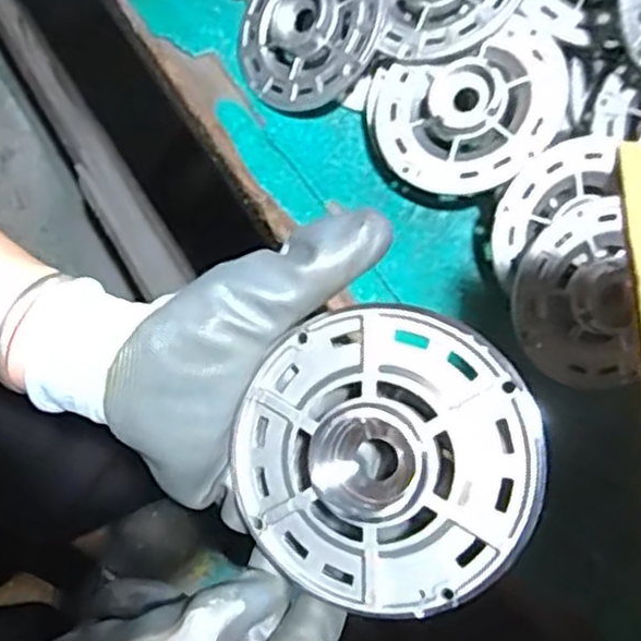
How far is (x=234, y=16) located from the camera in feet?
2.048

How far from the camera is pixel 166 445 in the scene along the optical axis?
0.303 meters

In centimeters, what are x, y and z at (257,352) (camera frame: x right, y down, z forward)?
(-2.4, 1.3, 29.1)

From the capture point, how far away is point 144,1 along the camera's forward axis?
618mm

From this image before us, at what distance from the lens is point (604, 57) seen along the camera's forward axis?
1.769ft

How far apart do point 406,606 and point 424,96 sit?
1.195ft

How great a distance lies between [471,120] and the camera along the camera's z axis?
1.698ft

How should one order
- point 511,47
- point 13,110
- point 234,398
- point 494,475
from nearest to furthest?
point 494,475, point 234,398, point 511,47, point 13,110

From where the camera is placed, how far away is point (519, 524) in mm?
262

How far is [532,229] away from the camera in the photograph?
51.7 cm

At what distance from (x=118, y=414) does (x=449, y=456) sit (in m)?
0.132

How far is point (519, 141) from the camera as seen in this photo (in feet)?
1.696

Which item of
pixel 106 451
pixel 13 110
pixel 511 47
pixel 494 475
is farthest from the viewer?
pixel 13 110

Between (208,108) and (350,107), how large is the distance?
0.102m

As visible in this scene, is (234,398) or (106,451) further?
(106,451)

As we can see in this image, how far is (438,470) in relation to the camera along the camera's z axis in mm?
270

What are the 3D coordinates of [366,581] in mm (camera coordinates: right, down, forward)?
(17, 96, 277)

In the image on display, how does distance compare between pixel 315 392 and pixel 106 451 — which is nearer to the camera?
pixel 315 392

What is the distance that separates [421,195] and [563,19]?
127mm

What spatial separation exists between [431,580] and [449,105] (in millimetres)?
341

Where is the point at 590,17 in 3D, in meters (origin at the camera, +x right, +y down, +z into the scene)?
(0.157, -0.177, 0.531)

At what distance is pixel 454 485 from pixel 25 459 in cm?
32.4

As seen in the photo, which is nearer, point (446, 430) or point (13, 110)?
point (446, 430)
